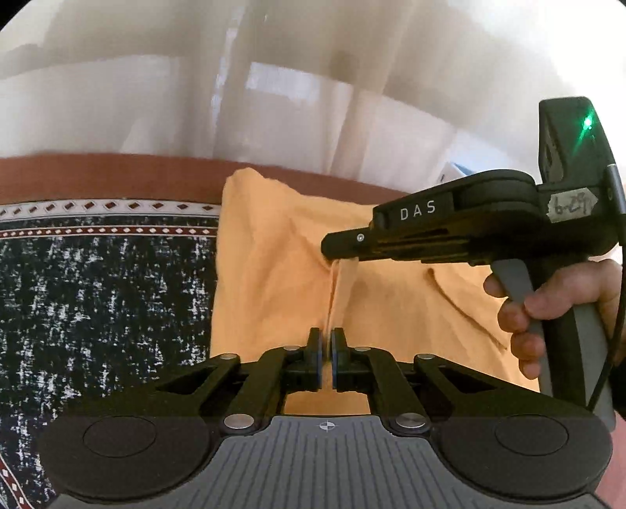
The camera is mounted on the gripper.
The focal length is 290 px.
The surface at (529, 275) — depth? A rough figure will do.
I'd say 5 inches.
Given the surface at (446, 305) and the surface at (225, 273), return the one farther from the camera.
The more distant is the surface at (446, 305).
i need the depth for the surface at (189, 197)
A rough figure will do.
Looks like 9 inches.
